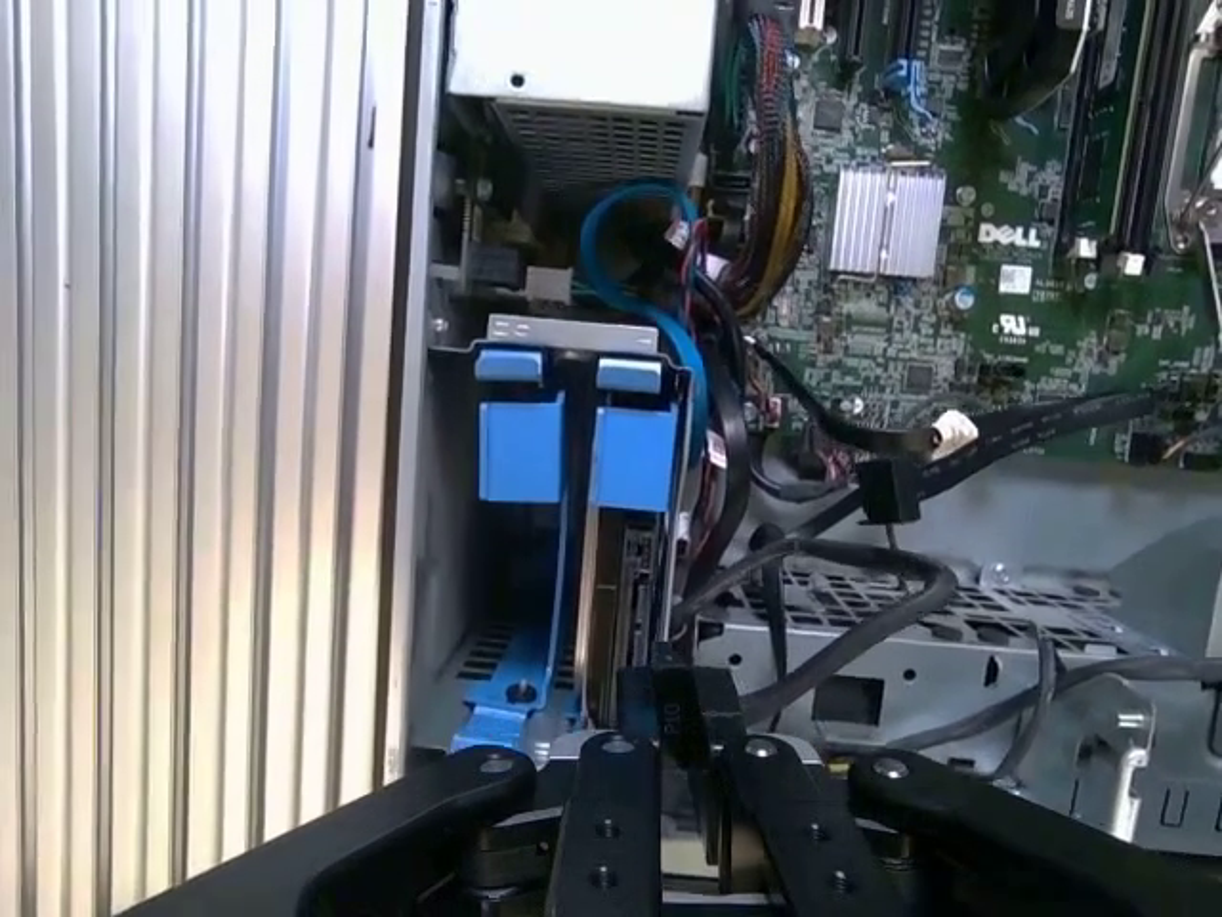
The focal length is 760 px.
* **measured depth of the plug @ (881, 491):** 15.8 cm.
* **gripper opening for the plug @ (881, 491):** 1.2 cm.
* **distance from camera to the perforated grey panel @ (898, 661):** 26.1 cm.
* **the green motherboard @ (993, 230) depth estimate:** 31.5 cm.
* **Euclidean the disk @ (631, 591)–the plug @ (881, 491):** 7.7 cm.
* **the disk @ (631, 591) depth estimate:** 20.7 cm.
